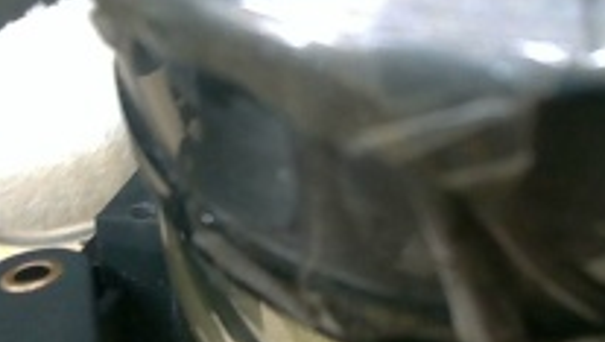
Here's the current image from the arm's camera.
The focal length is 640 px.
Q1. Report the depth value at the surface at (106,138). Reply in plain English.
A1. The camera sees the surface at (106,138) at a depth of 5.3in.

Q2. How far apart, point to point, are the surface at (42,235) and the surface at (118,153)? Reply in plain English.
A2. Between the surface at (42,235) and the surface at (118,153), the distance is 0.8in.

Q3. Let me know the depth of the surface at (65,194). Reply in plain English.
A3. From where the picture was taken, the surface at (65,194) is about 5.4in away.

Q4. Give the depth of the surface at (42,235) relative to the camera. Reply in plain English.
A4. Relative to the camera, the surface at (42,235) sits at a depth of 5.3in.

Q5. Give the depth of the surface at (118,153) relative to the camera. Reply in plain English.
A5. The surface at (118,153) lies at roughly 5.4in from the camera.

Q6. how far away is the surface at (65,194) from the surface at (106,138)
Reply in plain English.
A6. The distance separating the surface at (106,138) and the surface at (65,194) is roughly 0.6in.

